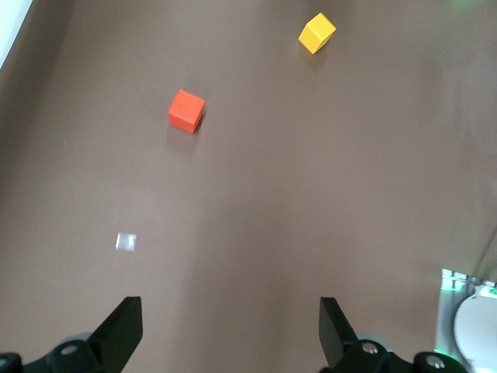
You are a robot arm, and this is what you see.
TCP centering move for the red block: left 10.1 centimeters, then up 17.5 centimeters
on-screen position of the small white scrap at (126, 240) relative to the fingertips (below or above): above
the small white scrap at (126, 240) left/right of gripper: left
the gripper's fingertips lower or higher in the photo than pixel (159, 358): higher
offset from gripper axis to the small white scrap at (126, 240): left 20.0 centimeters, then down 5.4 centimeters
